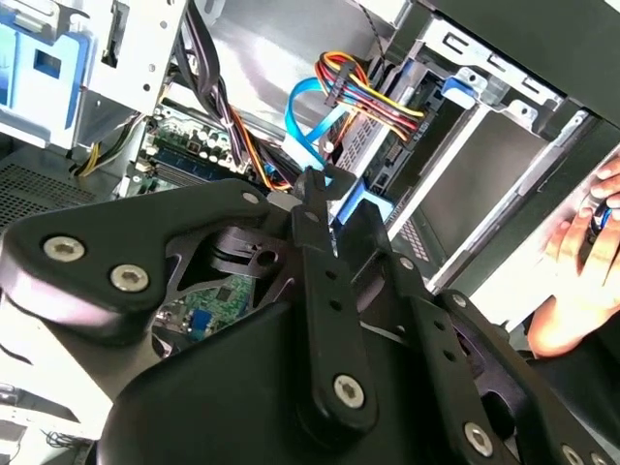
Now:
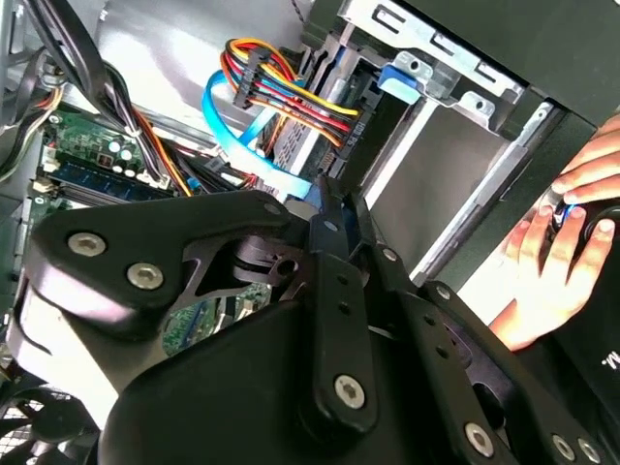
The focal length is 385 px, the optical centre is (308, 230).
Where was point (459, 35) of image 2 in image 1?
[511, 56]
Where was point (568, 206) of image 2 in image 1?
[607, 209]
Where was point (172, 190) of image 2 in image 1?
[248, 175]
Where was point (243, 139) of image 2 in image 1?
[313, 133]
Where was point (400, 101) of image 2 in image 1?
[458, 106]
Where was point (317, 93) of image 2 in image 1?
[388, 96]
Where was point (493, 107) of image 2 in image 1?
[536, 113]
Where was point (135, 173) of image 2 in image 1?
[217, 159]
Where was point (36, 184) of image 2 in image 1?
[138, 164]
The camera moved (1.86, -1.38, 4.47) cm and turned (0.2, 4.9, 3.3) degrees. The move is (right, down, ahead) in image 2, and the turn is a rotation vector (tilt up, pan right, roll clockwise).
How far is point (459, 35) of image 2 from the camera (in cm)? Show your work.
Same point in image 1: (511, 56)
Lens distortion: small
Without the rotation = (511, 56) rotated by (-0.2, -4.9, -3.3) degrees = (461, 54)
Shift in y = 54 − 35 = 19 px
Pixels from centre = 54 − 230 = -176 px
Depth = (focal length × move down − pixels from centre × move ahead) ÷ shift = (385 × (-1.38) − (-176) × 4.47) ÷ 19 = (-531.3 − (-786.72)) ÷ 19 = 255.42 ÷ 19 = 13.4 cm
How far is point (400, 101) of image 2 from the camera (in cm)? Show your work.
Same point in image 1: (458, 106)
Lens distortion: small
Without the rotation = (458, 106) rotated by (-0.2, -4.9, -3.3) degrees = (414, 104)
Shift in x = 414 − 400 = 14 px
Pixels from centre = 414 − 308 = 106 px
Depth = (focal length × move right − pixels from centre × move ahead) ÷ shift = (385 × 1.86 − 106 × 4.47) ÷ 14 = (716.1 − 473.82) ÷ 14 = 242.28 ÷ 14 = 17.3 cm
